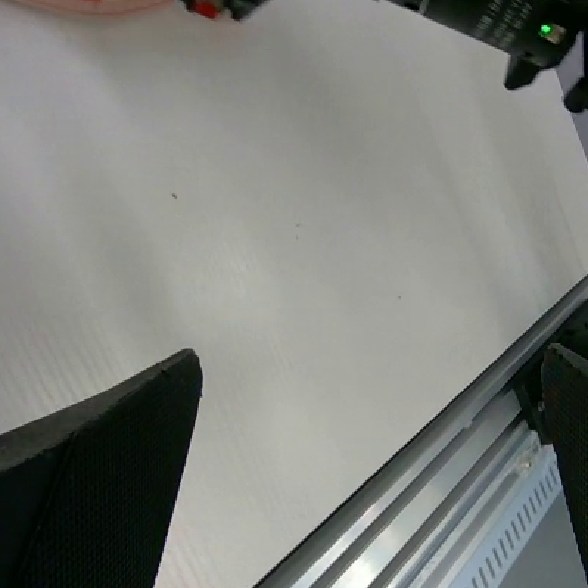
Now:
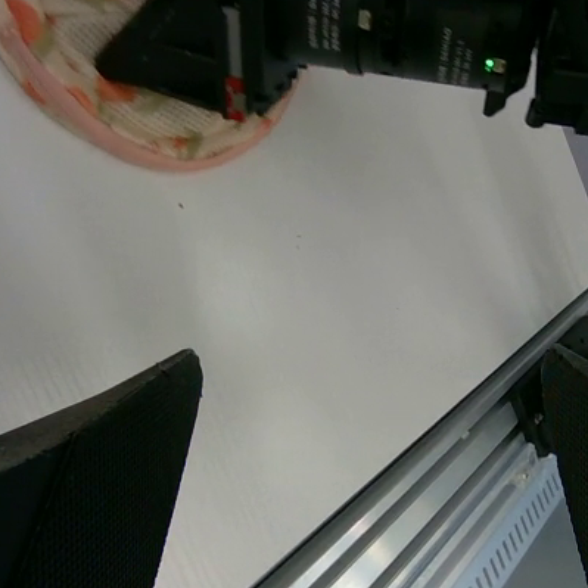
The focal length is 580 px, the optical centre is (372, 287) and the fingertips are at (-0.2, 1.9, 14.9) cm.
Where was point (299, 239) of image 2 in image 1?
[298, 228]
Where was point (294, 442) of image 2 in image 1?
[294, 437]
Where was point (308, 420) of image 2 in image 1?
[309, 414]
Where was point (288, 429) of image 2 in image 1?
[288, 423]
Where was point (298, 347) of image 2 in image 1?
[297, 337]
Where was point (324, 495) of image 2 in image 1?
[325, 493]
